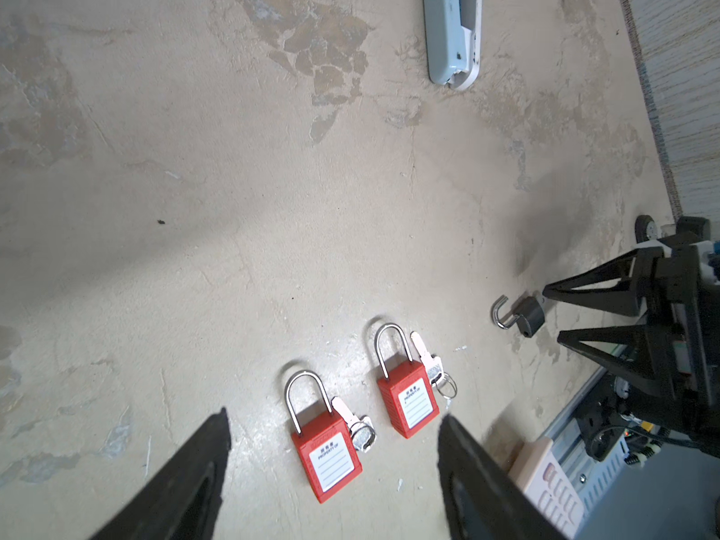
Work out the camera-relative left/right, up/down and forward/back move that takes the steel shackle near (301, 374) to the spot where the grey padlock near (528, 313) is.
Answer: 23.2 centimetres to the right, 2.5 centimetres up, 9.9 centimetres forward
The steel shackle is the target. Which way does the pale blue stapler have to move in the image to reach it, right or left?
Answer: left
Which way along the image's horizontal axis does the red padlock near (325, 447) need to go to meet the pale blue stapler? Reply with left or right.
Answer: right
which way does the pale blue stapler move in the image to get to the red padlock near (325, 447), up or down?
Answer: down
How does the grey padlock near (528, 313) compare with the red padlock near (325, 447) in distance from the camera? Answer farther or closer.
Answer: farther
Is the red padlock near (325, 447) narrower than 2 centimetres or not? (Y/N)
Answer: N
